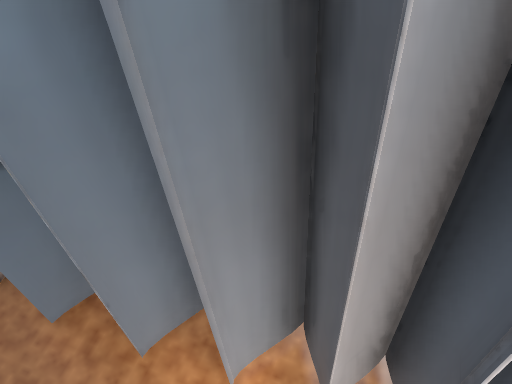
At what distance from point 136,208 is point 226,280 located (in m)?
0.091

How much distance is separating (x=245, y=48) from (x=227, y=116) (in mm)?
38

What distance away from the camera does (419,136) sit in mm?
197

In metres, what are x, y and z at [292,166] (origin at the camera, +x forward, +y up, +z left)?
(0.310, 0.017, -0.024)

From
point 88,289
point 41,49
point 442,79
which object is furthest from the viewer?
point 88,289

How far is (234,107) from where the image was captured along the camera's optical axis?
241 millimetres

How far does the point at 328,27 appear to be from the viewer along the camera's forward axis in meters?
0.216

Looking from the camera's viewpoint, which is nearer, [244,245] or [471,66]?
[471,66]

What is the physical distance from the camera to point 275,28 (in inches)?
8.77

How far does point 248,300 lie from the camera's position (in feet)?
1.341

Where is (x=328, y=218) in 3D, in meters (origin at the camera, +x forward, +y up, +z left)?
(0.297, -0.017, -0.046)

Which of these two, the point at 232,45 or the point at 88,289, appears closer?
the point at 232,45

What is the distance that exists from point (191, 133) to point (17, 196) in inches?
10.15

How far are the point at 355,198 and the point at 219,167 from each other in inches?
3.13

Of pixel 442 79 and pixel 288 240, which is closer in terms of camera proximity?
pixel 442 79

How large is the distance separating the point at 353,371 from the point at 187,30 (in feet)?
1.214

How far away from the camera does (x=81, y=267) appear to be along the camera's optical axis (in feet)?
1.205

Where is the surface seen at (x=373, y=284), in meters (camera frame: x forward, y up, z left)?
(0.299, -0.059, -0.075)

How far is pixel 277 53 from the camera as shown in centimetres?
23.4

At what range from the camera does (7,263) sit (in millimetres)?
455

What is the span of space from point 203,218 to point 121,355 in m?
0.344

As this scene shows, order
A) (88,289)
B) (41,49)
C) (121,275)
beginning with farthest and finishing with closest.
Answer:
(88,289) → (121,275) → (41,49)

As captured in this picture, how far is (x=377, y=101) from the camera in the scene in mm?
175
